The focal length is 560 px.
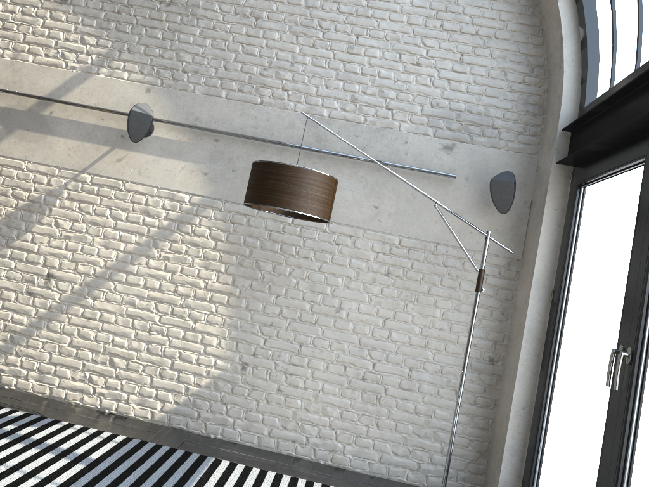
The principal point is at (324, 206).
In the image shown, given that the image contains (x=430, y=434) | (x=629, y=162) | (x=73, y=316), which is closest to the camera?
(x=629, y=162)

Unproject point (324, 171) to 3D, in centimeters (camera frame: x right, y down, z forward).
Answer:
(0, -27, 428)

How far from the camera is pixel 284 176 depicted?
3282 millimetres

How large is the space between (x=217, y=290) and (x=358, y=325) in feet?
3.58

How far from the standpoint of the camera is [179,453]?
366 cm

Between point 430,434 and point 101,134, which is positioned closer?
point 430,434

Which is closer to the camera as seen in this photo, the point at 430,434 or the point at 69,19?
the point at 430,434

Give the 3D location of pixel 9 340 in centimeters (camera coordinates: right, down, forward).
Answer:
(-241, 102, 429)

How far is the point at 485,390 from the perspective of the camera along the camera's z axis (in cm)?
405

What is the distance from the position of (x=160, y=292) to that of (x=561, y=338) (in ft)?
9.33

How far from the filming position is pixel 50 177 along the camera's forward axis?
4421 millimetres

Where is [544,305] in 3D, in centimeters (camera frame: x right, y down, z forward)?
(146, 66, 374)

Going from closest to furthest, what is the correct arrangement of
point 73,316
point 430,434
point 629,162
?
point 629,162
point 430,434
point 73,316

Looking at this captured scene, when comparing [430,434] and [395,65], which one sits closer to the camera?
[430,434]

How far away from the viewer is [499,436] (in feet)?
12.5

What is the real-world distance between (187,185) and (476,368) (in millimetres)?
2553

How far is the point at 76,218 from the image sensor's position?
436 cm

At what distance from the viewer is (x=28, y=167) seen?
443 cm

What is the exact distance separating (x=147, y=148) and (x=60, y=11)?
1.38m

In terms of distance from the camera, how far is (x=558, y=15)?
3997 millimetres

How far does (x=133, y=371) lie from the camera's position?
4.20 m

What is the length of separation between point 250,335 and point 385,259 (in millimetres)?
1158

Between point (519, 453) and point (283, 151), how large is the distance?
2662 mm
